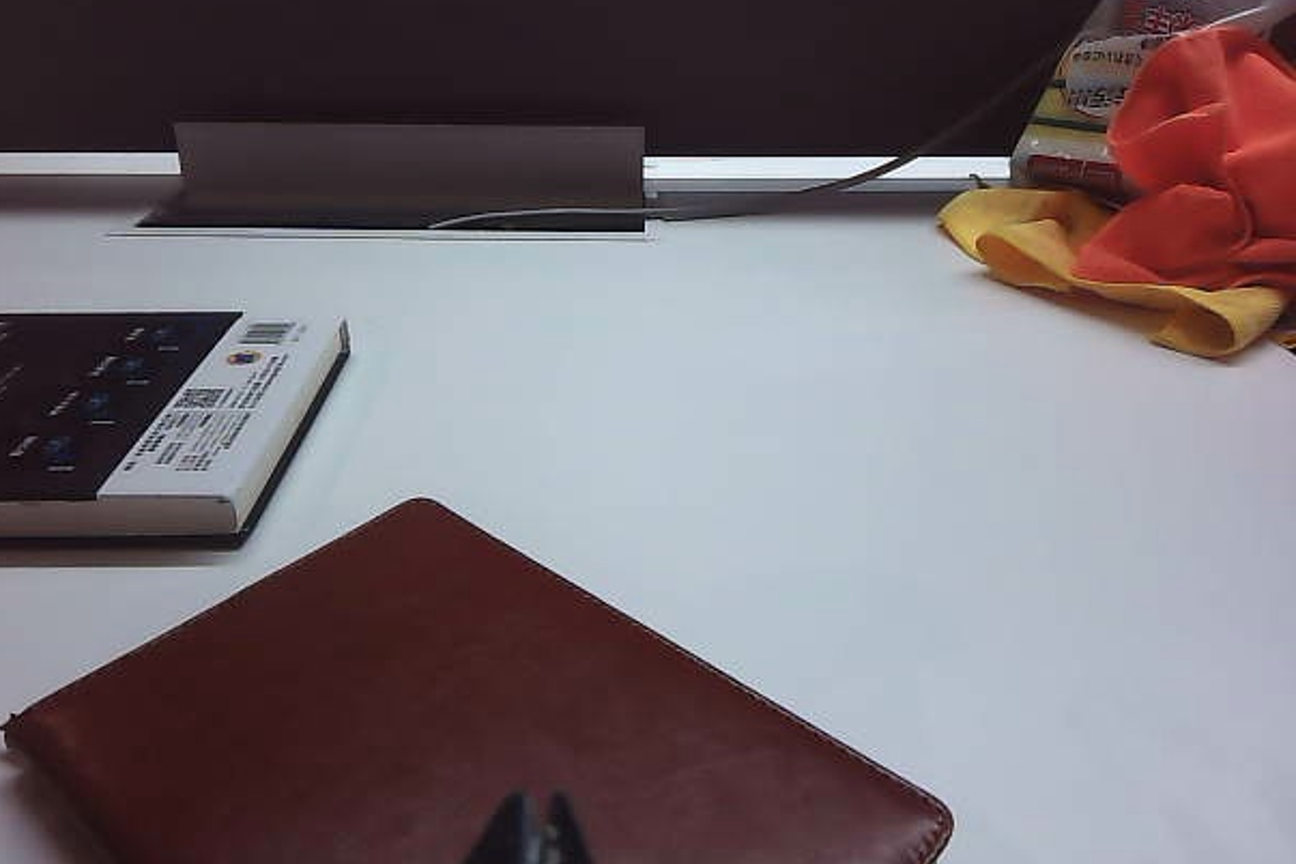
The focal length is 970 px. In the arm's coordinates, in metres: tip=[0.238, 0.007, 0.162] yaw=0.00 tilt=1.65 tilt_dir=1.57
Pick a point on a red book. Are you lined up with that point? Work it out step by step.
Red book: pixel (456, 721)
Where the gripper would land if lowered vertically: below the picture
Offset right in the picture: about -0.048 m
Offset up in the picture: about 0.138 m
Picture right, in the arm's axes = (cos(yaw), sin(yaw)) = (cos(0.00), sin(0.00)) = (1.000, 0.000)
Picture up, in the arm's axes = (-sin(yaw), cos(yaw)) = (0.000, 1.000)
Move = offset right * picture right + offset up * picture up = -0.048 * (1.000, 0.000) + 0.138 * (0.000, 1.000) = (-0.048, 0.138) m
Target = tip + move = (0.238, 0.007) + (-0.048, 0.138) = (0.190, 0.145) m
Length of the move = sqrt((-0.048)^2 + 0.138^2) = 0.146 m
Lined up (within 0.02 m)? 0.146 >= 0.02, so no
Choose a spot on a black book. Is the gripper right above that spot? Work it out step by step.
Black book: pixel (104, 407)
Where the gripper would land if lowered vertically: below the picture
Offset right in the picture: about -0.233 m
Offset up in the picture: about 0.316 m
Picture right, in the arm's axes = (cos(yaw), sin(yaw)) = (cos(0.00), sin(0.00)) = (1.000, 0.000)
Picture up, in the arm's axes = (-sin(yaw), cos(yaw)) = (0.000, 1.000)
Move = offset right * picture right + offset up * picture up = -0.233 * (1.000, 0.000) + 0.316 * (0.000, 1.000) = (-0.233, 0.316) m
Target = tip + move = (0.238, 0.007) + (-0.233, 0.316) = (0.005, 0.323) m
Length of the move = sqrt((-0.233)^2 + 0.316^2) = 0.393 m
Lined up (within 0.02 m)? 0.393 >= 0.02, so no
